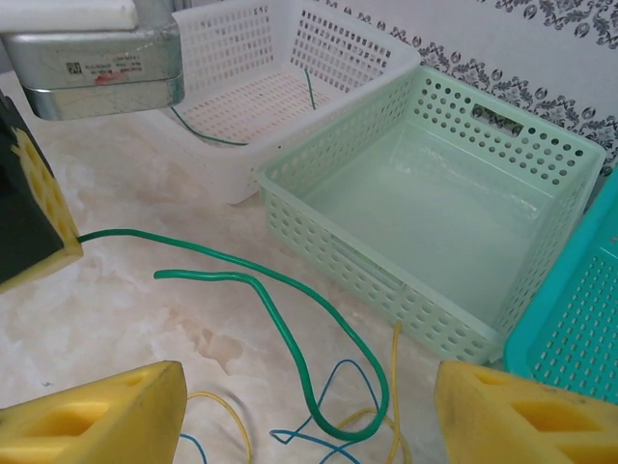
> If you swept your gaze across the photo from one side edge to the other, which edge, left or right, should you start from to reach the teal basket located at (563, 342) as late as possible?
Left.
> Would the teal basket located at (563, 342) have to move rightward in the picture to reach its centre?
No.
